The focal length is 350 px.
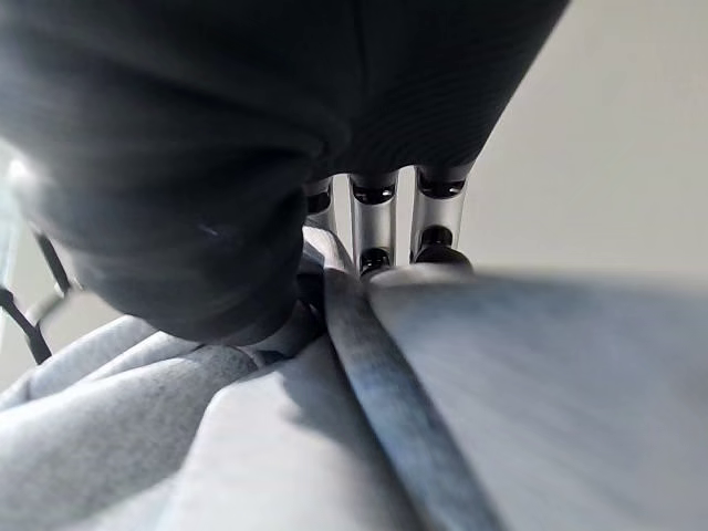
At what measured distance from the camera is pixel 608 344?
9.7cm

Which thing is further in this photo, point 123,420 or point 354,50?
point 123,420

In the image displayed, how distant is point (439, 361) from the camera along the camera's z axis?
0.090 metres

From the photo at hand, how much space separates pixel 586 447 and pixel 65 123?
0.111m

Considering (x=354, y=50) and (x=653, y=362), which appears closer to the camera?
(x=354, y=50)

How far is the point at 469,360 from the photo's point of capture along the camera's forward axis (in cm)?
9.1

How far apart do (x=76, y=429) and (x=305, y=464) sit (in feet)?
0.200

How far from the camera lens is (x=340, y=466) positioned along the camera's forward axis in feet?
0.237

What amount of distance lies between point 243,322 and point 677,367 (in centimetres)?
11.3

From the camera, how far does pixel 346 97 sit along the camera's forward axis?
61 millimetres

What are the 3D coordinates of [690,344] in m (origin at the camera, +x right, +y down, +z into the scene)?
(0.099, 0.017, 0.097)

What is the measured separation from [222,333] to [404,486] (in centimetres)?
5.2

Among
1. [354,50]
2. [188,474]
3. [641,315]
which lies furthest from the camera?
[641,315]

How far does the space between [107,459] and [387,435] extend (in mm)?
68

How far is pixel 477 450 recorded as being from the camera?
2.84 inches

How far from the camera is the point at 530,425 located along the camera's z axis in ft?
0.259

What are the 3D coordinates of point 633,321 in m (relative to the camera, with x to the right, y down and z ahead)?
(0.087, 0.011, 0.102)

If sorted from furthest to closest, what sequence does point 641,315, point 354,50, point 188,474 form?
point 641,315 > point 188,474 > point 354,50

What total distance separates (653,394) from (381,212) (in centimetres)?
9.8

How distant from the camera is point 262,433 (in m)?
0.080

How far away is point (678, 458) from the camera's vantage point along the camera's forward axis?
0.240ft

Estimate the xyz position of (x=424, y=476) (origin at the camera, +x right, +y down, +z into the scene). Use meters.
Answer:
(0.017, 0.038, 0.069)

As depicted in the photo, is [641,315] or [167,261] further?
[641,315]
